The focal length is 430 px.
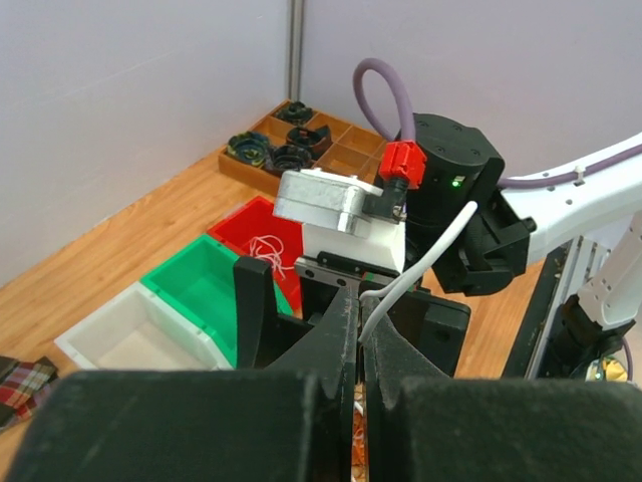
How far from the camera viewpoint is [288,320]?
0.272 meters

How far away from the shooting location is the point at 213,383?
0.114 ft

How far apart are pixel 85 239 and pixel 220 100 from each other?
0.363m

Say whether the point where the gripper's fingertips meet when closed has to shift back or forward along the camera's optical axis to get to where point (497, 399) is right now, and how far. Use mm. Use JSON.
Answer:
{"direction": "back", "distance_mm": 116}

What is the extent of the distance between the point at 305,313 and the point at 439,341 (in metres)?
0.095

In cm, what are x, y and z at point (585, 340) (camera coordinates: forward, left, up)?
(57.3, -37.2, -14.1)

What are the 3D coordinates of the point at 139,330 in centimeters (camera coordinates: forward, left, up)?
(65.3, 26.1, -13.1)

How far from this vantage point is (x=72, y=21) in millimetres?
593

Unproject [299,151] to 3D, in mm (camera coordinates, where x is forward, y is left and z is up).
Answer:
(864, 40, 177)

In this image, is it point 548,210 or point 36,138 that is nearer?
point 548,210

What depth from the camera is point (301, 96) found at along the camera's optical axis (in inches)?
42.37

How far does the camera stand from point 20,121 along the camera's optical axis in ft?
1.965

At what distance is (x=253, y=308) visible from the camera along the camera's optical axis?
25.3 cm

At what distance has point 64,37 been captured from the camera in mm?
595

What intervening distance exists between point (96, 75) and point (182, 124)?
0.196 m

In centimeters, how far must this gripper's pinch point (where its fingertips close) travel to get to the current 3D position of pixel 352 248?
8.4

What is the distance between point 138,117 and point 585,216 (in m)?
0.690

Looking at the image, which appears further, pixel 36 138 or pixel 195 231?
pixel 195 231

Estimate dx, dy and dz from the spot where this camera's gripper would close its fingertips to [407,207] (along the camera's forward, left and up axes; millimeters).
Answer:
(129, -43, 42)

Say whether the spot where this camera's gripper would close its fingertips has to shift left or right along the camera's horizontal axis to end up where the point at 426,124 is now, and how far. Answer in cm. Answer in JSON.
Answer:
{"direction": "right", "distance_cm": 5.5}

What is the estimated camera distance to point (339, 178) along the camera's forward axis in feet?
0.669

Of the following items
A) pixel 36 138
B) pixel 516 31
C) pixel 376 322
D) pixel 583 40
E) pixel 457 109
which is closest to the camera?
pixel 376 322

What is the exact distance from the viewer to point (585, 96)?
720 millimetres

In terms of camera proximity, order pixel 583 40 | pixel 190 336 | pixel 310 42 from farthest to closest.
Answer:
pixel 310 42
pixel 583 40
pixel 190 336

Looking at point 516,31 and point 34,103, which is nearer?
point 34,103

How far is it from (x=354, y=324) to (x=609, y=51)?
2.603ft

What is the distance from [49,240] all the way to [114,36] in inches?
12.94
